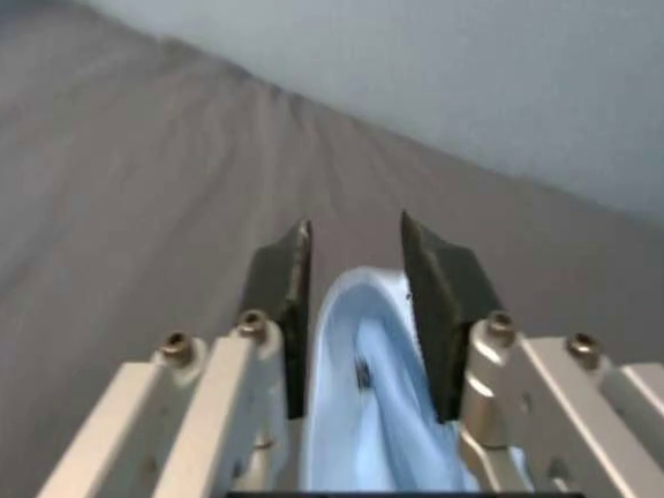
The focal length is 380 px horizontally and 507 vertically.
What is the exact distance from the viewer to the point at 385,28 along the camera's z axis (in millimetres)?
500

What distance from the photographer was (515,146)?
1.567 ft

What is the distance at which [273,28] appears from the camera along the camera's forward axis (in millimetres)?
606

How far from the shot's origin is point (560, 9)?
15.02 inches

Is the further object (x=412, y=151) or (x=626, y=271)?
(x=412, y=151)

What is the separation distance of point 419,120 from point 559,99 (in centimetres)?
17.7

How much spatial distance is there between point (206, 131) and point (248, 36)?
156 mm

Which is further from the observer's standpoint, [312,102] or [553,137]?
[312,102]

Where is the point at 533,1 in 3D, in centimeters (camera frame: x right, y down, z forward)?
(21.0, -19.4, 39.2)

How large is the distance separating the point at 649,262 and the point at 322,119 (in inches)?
17.46

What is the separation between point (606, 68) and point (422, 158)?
21.7 cm

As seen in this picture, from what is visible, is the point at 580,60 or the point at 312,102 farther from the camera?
the point at 312,102

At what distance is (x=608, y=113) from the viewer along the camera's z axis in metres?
0.40

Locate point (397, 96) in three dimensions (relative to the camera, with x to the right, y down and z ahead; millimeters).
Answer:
(94, -165, 542)

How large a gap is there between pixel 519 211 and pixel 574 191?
76 mm

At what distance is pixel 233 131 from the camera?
1.947 ft

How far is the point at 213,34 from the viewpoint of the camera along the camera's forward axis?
2.266ft

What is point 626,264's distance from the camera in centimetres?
39.4

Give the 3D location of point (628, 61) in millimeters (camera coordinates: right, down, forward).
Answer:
(293, -139, 370)

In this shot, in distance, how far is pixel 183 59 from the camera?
73.8 centimetres
